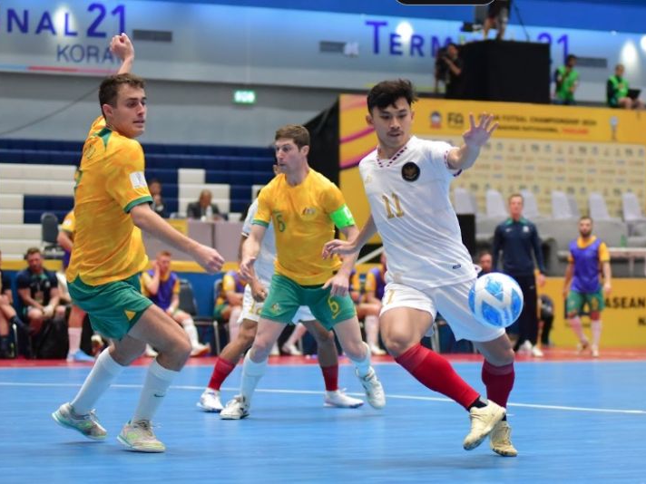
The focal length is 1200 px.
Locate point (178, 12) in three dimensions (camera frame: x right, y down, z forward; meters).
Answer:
(-3.35, -5.33, 27.87)

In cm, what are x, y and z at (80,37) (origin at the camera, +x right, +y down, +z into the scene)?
(-542, -457, 2685)

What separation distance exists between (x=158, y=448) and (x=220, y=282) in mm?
11528

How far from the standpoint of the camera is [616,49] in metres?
32.1

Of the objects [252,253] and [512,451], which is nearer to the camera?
[512,451]

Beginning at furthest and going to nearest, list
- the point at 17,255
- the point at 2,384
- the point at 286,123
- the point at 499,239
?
the point at 286,123, the point at 17,255, the point at 499,239, the point at 2,384

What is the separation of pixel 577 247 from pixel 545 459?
1288 centimetres

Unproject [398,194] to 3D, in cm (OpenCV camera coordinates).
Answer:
(44, -27, 695)

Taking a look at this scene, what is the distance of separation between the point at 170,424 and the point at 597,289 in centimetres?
1165

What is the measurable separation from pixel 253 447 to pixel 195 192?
59.4 ft

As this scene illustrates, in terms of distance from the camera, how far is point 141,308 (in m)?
6.83

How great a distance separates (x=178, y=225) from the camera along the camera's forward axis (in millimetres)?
19272

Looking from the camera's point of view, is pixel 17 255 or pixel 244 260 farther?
pixel 17 255

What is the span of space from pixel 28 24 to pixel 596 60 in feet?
48.1

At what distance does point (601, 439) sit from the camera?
24.6 ft

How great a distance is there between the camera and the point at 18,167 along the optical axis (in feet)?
78.2

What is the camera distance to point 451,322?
694 centimetres

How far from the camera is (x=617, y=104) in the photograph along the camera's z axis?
92.1ft

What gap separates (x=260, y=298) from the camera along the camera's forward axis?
960cm

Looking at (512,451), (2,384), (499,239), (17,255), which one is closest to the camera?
(512,451)

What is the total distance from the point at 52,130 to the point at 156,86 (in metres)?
2.71

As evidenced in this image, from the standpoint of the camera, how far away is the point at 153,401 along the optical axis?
6.99 m

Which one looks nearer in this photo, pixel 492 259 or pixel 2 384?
pixel 2 384
